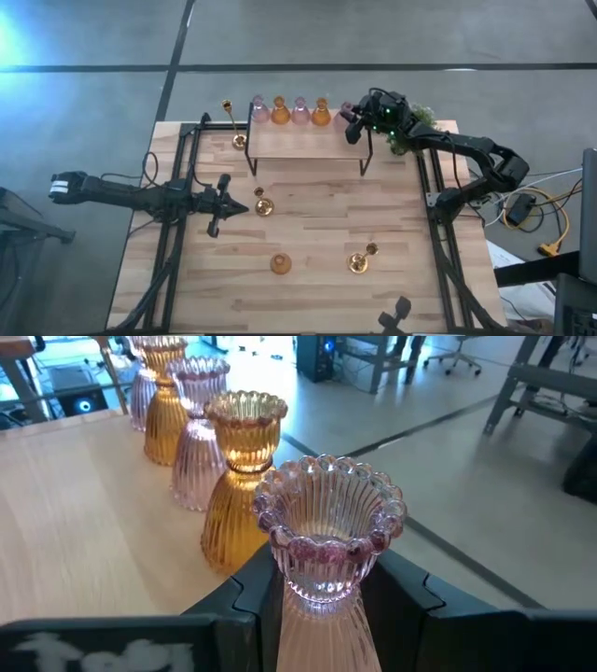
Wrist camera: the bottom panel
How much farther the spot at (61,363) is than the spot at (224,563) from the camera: 1868mm.
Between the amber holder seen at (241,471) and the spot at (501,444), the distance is 2741mm.
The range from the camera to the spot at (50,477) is 241mm.
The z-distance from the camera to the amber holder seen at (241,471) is 156mm.
